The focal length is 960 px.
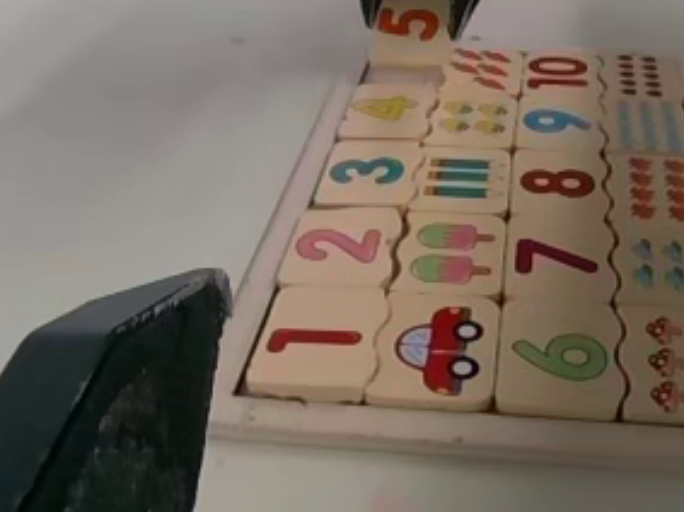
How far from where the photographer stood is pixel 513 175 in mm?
276

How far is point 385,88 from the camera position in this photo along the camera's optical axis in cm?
32.6

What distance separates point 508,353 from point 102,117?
0.574ft

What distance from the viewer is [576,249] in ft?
0.804

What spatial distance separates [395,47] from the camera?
345 mm

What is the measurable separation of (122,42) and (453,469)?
242mm

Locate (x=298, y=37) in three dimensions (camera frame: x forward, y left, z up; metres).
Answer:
(0.371, 0.017, 0.085)

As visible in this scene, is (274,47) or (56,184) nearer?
(56,184)

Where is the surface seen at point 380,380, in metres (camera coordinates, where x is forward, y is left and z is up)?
(0.212, -0.009, -0.027)

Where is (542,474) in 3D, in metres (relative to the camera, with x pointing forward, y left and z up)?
(0.193, -0.041, -0.044)

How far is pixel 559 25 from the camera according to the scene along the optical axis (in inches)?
14.70

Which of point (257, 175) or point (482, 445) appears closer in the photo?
point (482, 445)

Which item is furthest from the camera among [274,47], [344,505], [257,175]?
[274,47]

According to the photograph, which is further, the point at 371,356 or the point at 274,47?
the point at 274,47

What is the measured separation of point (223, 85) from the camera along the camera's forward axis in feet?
1.121

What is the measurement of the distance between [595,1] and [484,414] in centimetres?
24.9

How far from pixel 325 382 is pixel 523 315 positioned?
0.050 m

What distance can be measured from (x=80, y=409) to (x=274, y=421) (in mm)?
140

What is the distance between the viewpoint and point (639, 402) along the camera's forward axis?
202 mm

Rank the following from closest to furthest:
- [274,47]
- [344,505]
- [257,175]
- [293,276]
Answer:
[344,505] → [293,276] → [257,175] → [274,47]

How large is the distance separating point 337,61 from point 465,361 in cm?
16.9

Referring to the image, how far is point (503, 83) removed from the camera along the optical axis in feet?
1.063

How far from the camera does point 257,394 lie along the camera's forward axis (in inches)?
8.53
